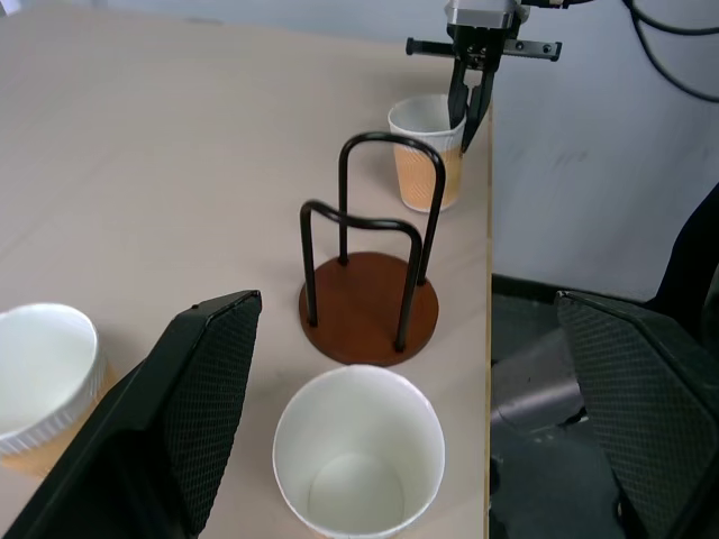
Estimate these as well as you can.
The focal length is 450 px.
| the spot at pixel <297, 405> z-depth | 20.1 cm |
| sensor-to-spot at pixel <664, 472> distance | 6.8 cm |
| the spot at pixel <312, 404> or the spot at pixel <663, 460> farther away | the spot at pixel <312, 404> |
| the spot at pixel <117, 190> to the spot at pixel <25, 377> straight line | 24.7 cm |
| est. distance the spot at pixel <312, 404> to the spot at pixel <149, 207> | 29.1 cm |
